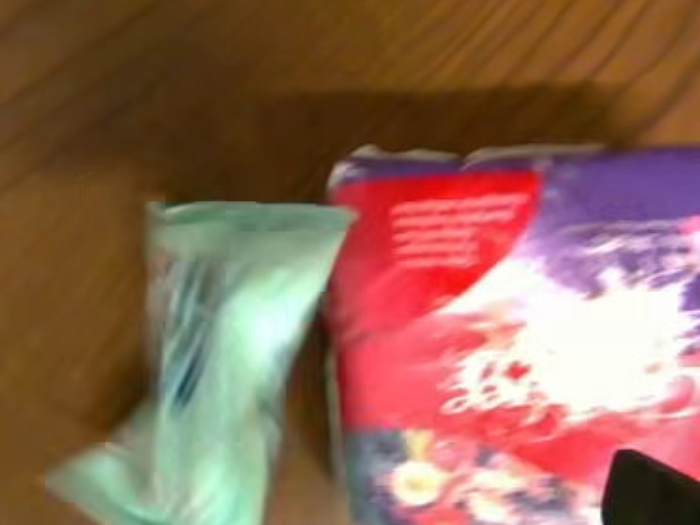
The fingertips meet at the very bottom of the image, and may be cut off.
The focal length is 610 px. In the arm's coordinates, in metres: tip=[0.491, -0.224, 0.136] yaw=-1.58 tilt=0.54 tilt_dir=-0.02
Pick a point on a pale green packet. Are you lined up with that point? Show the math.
Pale green packet: pixel (213, 384)
Where the gripper would land: (277, 427)
Error right in the image ≈ -0.019 m
Error up in the image ≈ 0.018 m
Image right, in the arm's axes = (cos(yaw), sin(yaw)) = (cos(-1.58), sin(-1.58)) = (-0.009, -1.000)
Image up, in the arm's axes = (-sin(yaw), cos(yaw)) = (1.000, -0.009)
Move = error right * image right + error up * image up = -0.019 * (-0.009, -1.000) + 0.018 * (1.000, -0.009) = (0.018, 0.019) m
Target = tip + move = (0.491, -0.224) + (0.018, 0.019) = (0.509, -0.205) m
Distance to move = sqrt(0.018^2 + 0.019^2) = 0.026 m
Lined up (within 0.02 m)? 0.026 >= 0.02, so no
